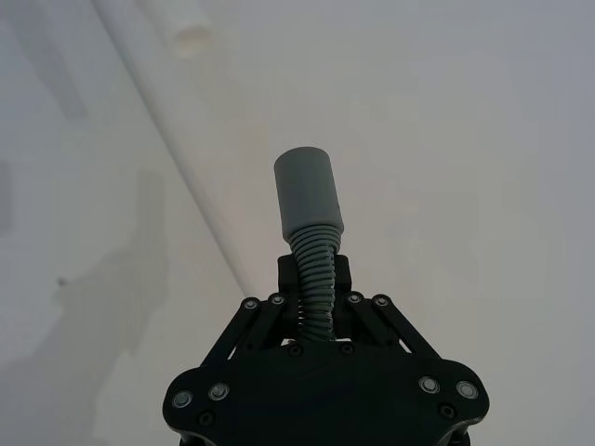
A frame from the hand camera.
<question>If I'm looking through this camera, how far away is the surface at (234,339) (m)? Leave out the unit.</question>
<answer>0.139</answer>
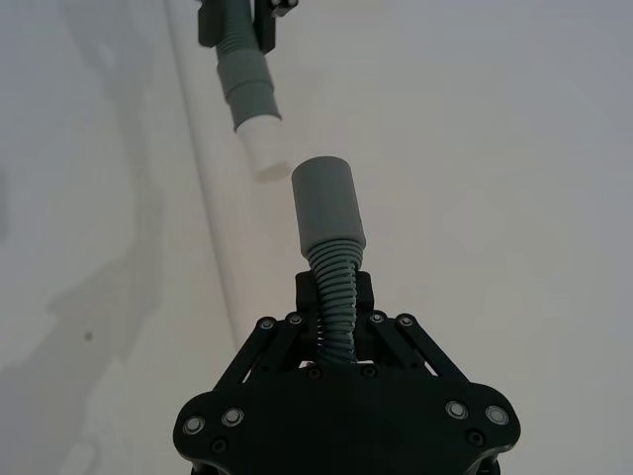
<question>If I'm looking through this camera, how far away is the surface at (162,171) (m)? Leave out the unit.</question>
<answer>0.383</answer>
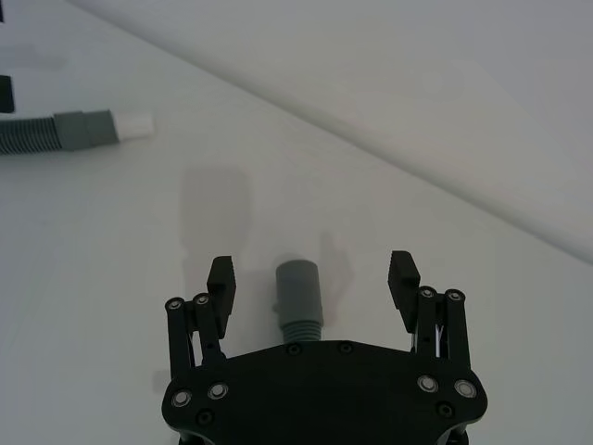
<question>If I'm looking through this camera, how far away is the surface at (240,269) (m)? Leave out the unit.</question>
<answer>0.261</answer>
